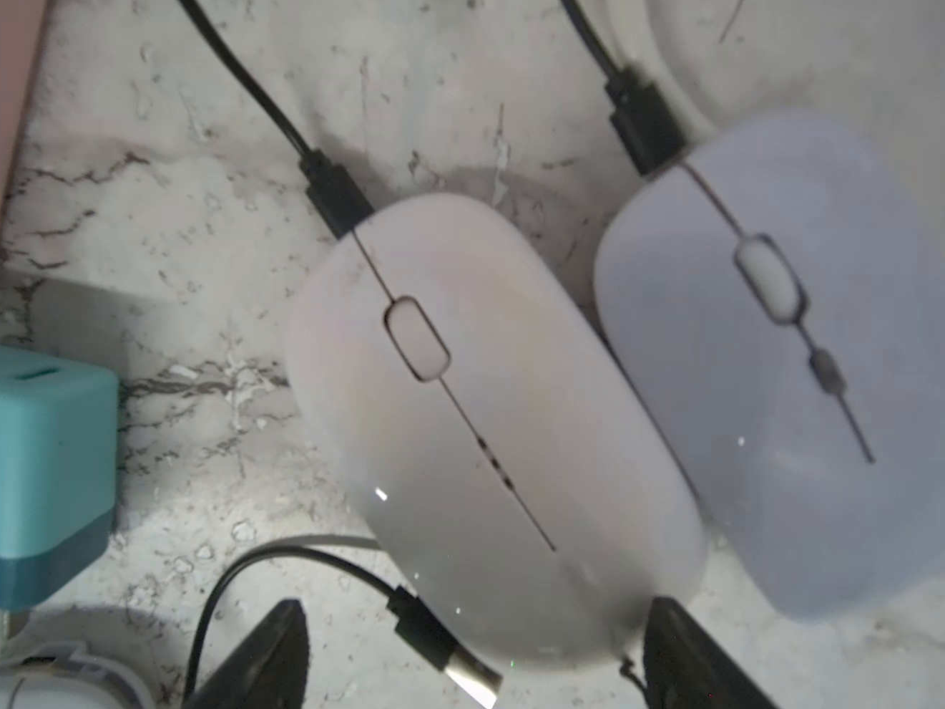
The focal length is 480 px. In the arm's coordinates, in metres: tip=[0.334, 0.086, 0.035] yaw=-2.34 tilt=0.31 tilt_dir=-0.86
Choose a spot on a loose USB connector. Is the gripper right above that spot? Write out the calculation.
Loose USB connector: at (460, 664)
Where the gripper would land: (465, 631)
Offset right in the picture ≈ -0.001 m
Offset up in the picture ≈ -0.013 m
Picture right, in the arm's axes = (cos(yaw), sin(yaw)) = (cos(-2.34), sin(-2.34)) = (-0.696, -0.718)
Picture up, in the arm's axes = (-sin(yaw), cos(yaw)) = (0.718, -0.696)
Move = offset right * picture right + offset up * picture up = -0.001 * (-0.696, -0.718) + (-0.013) * (0.718, -0.696) = (-0.009, 0.010) m
Target = tip + move = (0.334, 0.086) + (-0.009, 0.010) = (0.325, 0.096) m
Distance to move = sqrt((-0.009)^2 + 0.010^2) = 0.013 m
Lined up (within 0.02 m)? 0.013 < 0.02, so yes
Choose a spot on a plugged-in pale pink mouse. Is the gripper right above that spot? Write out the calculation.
Plugged-in pale pink mouse: at (486, 437)
Where the gripper would land: (465, 631)
Offset right in the picture ≈ 0.003 m
Offset up in the picture ≈ 0.037 m
Picture right, in the arm's axes = (cos(yaw), sin(yaw)) = (cos(-2.34), sin(-2.34)) = (-0.696, -0.718)
Picture up, in the arm's axes = (-sin(yaw), cos(yaw)) = (0.718, -0.696)
Move = offset right * picture right + offset up * picture up = 0.003 * (-0.696, -0.718) + 0.037 * (0.718, -0.696) = (0.024, -0.028) m
Target = tip + move = (0.334, 0.086) + (0.024, -0.028) = (0.358, 0.058) m
Distance to move = sqrt(0.024^2 + (-0.028)^2) = 0.037 m
Lined up (within 0.02 m)? 0.037 >= 0.02, so no
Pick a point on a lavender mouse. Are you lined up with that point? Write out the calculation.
Lavender mouse: at (805, 361)
Where the gripper would land: (465, 631)
Offset right in the picture ≈ 0.063 m
Offset up in the picture ≈ 0.051 m
Picture right, in the arm's axes = (cos(yaw), sin(yaw)) = (cos(-2.34), sin(-2.34)) = (-0.696, -0.718)
Picture up, in the arm's axes = (-sin(yaw), cos(yaw)) = (0.718, -0.696)
Move = offset right * picture right + offset up * picture up = 0.063 * (-0.696, -0.718) + 0.051 * (0.718, -0.696) = (-0.007, -0.081) m
Target = tip + move = (0.334, 0.086) + (-0.007, -0.081) = (0.327, 0.005) m
Distance to move = sqrt((-0.007)^2 + (-0.081)^2) = 0.081 m
Lined up (within 0.02 m)? 0.081 >= 0.02, so no
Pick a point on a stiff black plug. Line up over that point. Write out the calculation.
Stiff black plug: at (337, 190)
Where the gripper would land: (465, 631)
Offset right in the picture ≈ -0.028 m
Offset up in the picture ≈ 0.082 m
Picture right, in the arm's axes = (cos(yaw), sin(yaw)) = (cos(-2.34), sin(-2.34)) = (-0.696, -0.718)
Picture up, in the arm's axes = (-sin(yaw), cos(yaw)) = (0.718, -0.696)
Move = offset right * picture right + offset up * picture up = -0.028 * (-0.696, -0.718) + 0.082 * (0.718, -0.696) = (0.078, -0.037) m
Target = tip + move = (0.334, 0.086) + (0.078, -0.037) = (0.412, 0.049) m
Distance to move = sqrt(0.078^2 + (-0.037)^2) = 0.086 m
Lined up already (within 0.02 m)? 0.086 >= 0.02, so no
